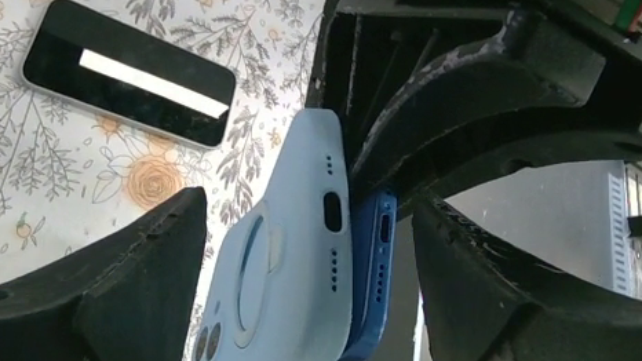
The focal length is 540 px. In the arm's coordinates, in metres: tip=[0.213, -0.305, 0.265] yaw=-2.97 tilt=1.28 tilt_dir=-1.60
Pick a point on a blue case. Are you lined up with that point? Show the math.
Blue case: pixel (276, 325)
Spot straight below the gripper: (306, 201)
Offset right in the image ≈ 0.000 m
Offset up in the image ≈ -0.033 m
Image right, in the arm's axes = (cos(yaw), sin(yaw)) = (cos(-2.97), sin(-2.97)) = (-0.985, -0.171)
Image up, in the arm's axes = (-sin(yaw), cos(yaw)) = (0.171, -0.985)
Move = offset right × image right + offset up × image up = 0.000 × (-0.985, -0.171) + (-0.033) × (0.171, -0.985) = (-0.006, 0.033) m
Goal = tip + move = (0.213, -0.305) + (-0.006, 0.033) = (0.207, -0.272) m
Distance to move = √((-0.006)² + 0.033²) = 0.034 m
Lined up (within 0.02 m)? 0.034 ≥ 0.02, so no
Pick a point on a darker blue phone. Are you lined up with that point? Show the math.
Darker blue phone: pixel (374, 219)
Spot straight below the gripper: (306, 201)
Offset right in the image ≈ 0.021 m
Offset up in the image ≈ -0.004 m
Image right, in the arm's axes = (cos(yaw), sin(yaw)) = (cos(-2.97), sin(-2.97)) = (-0.985, -0.171)
Image up, in the arm's axes = (-sin(yaw), cos(yaw)) = (0.171, -0.985)
Move = offset right × image right + offset up × image up = 0.021 × (-0.985, -0.171) + (-0.004) × (0.171, -0.985) = (-0.021, 0.000) m
Goal = tip + move = (0.213, -0.305) + (-0.021, 0.000) = (0.192, -0.305) m
Distance to move = √((-0.021)² + 0.000²) = 0.021 m
Lined up (within 0.02 m)? 0.021 ≥ 0.02, so no
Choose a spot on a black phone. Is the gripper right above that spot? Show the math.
Black phone: pixel (92, 61)
Spot straight below the gripper: (306, 201)
Offset right in the image ≈ -0.024 m
Offset up in the image ≈ 0.140 m
Image right, in the arm's axes = (cos(yaw), sin(yaw)) = (cos(-2.97), sin(-2.97)) = (-0.985, -0.171)
Image up, in the arm's axes = (-sin(yaw), cos(yaw)) = (0.171, -0.985)
Move = offset right × image right + offset up × image up = -0.024 × (-0.985, -0.171) + 0.140 × (0.171, -0.985) = (0.048, -0.134) m
Goal = tip + move = (0.213, -0.305) + (0.048, -0.134) = (0.261, -0.439) m
Distance to move = √(0.048² + (-0.134)²) = 0.142 m
Lined up (within 0.02 m)? 0.142 ≥ 0.02, so no
